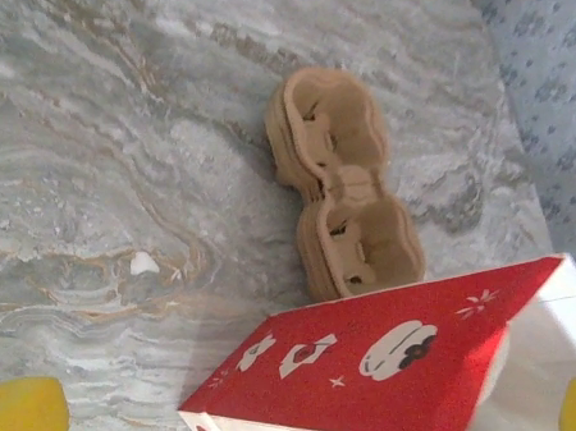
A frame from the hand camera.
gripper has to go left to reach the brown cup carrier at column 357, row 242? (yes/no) No.
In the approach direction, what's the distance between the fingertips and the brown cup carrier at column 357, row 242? 0.342 m.
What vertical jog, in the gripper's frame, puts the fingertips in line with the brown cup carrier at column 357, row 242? Down: 0.150 m.
